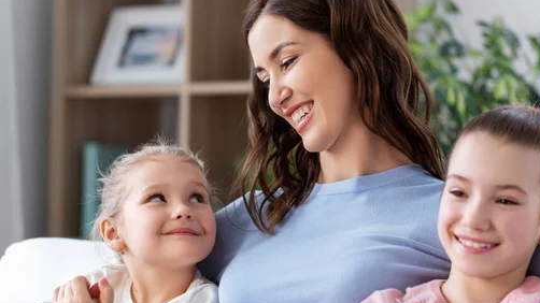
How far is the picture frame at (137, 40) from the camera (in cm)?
340.8
